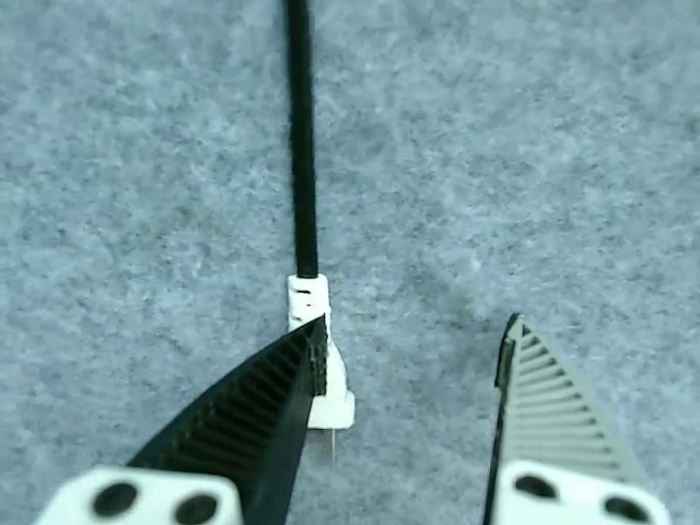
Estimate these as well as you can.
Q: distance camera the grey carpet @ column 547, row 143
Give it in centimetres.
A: 10 cm
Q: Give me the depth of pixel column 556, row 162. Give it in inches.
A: 4 in
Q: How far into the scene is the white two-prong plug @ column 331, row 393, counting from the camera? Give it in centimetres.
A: 13 cm
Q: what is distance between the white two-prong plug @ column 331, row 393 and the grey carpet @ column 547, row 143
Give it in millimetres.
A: 78 mm
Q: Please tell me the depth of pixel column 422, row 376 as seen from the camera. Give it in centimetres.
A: 13 cm
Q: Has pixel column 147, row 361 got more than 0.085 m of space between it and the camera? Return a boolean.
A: True
